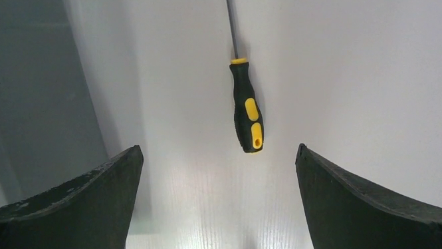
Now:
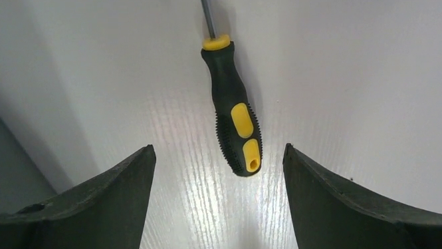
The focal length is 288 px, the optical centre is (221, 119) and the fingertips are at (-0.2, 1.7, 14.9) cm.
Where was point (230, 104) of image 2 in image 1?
[244, 97]
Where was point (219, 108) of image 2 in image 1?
[237, 100]
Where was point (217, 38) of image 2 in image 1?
[239, 58]
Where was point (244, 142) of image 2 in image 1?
[252, 123]
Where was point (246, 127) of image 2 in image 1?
[254, 113]
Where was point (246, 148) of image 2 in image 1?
[253, 128]
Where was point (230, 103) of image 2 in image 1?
[245, 97]
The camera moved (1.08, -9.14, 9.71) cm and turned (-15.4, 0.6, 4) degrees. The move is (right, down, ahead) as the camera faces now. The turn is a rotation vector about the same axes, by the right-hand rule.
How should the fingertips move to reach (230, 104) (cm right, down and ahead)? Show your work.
Same point in image 1: (244, 97)
Lens distortion: small
With the camera's turn undone = (244, 97) rotated by (15.4, -0.6, -4) degrees = (238, 14)
Parallax in y = 14 − 104 = -90 px
Pixels from centre = 14 − 119 = -105 px
Depth = (focal length × move down − pixels from centre × move ahead) / parallax = (288 × (-9.14) − (-105) × 9.71) / (-90) = (-2632.32 − (-1019.55)) / (-90) = -1612.77 / (-90) = 17.9 cm
Right of the camera = (x − centre x) × depth / focal length = (230 − 221) × 17.9 / 288 = 0.6 cm
Down from the camera = (y − centre y) × depth / focal length = (104 − 119) × 17.9 / 288 = -0.9 cm
From the fingertips = (right, down, depth) − fingertips = (0.6, -0.9, 17.9) − (-0.2, 1.7, 14.9) = (0.8, -2.6, 3.0) cm
Between the fingers? no
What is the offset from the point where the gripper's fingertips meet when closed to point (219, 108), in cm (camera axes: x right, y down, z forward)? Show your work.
Same point in image 1: (237, 100)
Lens distortion: small
With the camera's turn undone = (237, 100) rotated by (15.4, -0.6, -4) degrees = (231, 18)
Parallax in y = 18 − 108 = -90 px
Pixels from centre = 18 − 119 = -101 px
Depth = (focal length × move down − pixels from centre × move ahead) / parallax = (288 × (-9.14) − (-101) × 9.71) / (-90) = (-2632.32 − (-980.71)) / (-90) = -1651.61 / (-90) = 18.4 cm
Right of the camera = (x − centre x) × depth / focal length = (219 − 221) × 18.4 / 288 = -0.1 cm
Down from the camera = (y − centre y) × depth / focal length = (108 − 119) × 18.4 / 288 = -0.7 cm
From the fingertips = (right, down, depth) − fingertips = (-0.1, -0.7, 18.4) − (-0.2, 1.7, 14.9) = (0.1, -2.4, 3.5) cm
Between the fingers? no
